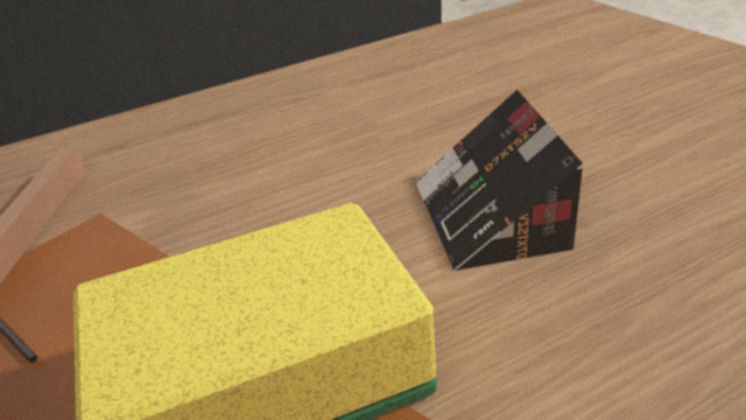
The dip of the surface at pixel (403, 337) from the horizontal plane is 90°.
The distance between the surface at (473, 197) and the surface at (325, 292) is 10.0 centimeters.
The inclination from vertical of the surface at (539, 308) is 90°.
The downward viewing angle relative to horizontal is 34°.
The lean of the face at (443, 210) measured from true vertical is 51°.
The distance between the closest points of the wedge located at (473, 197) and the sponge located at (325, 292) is 3.2 centimeters.
